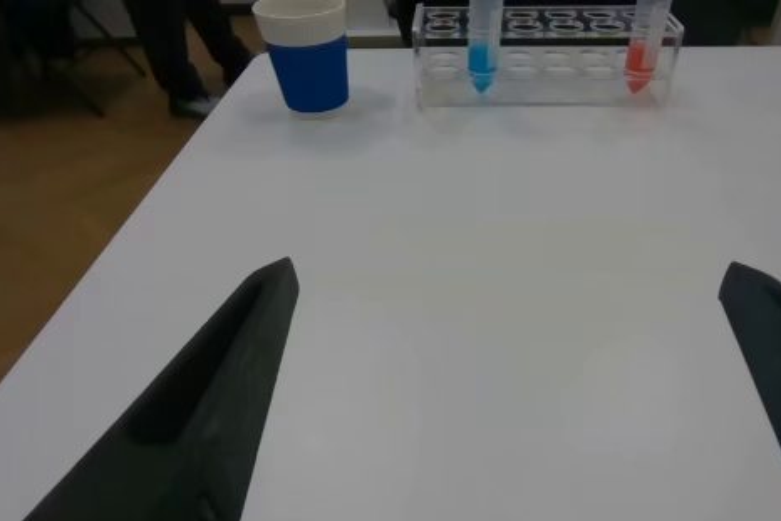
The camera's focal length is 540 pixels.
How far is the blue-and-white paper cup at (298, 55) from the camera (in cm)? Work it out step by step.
True size ≈ 6.3 cm
Opposite edges: (270, 57), (346, 54)
Apparent size = √((346 - 270)² + (57 - 54)²) = 76 px
Depth = focal length × true size / apparent size = 540 × 6.3 / 76 = 44.8 cm
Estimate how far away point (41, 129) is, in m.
2.041
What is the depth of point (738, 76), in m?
0.575
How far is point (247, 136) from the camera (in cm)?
47.6
